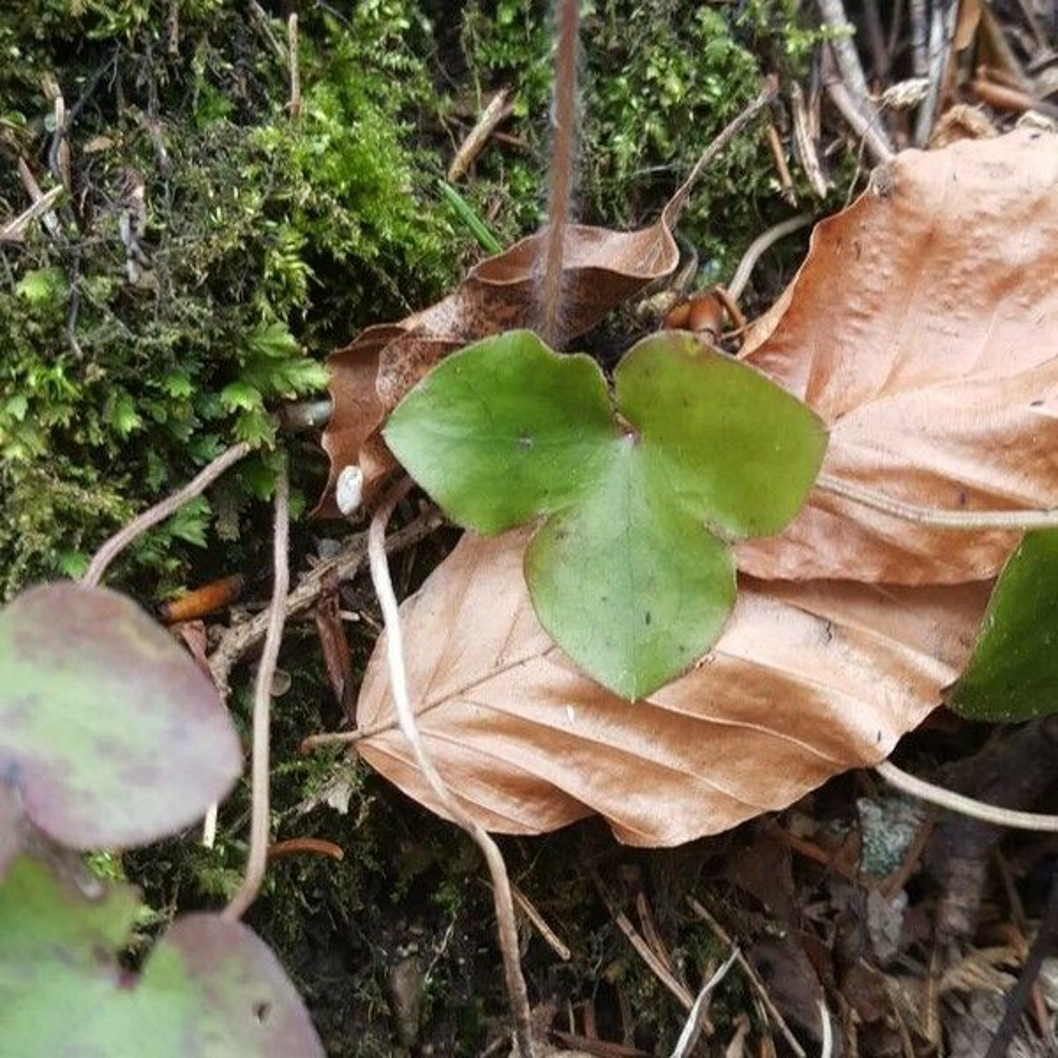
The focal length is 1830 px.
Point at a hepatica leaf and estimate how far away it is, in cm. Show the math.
Position in the image: (614, 484)
Edge pixels: (406, 399), (769, 533)
Size in the image = √((769 − 406)² + (533 − 399)²) = 387 px
Actual size ≈ 4.3 cm
Distance from the camera = focal length × actual size ÷ size in the image = 1830 × 4.3 ÷ 387 = 20.3 cm
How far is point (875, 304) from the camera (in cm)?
21.6
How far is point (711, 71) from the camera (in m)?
0.23
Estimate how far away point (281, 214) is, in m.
0.21
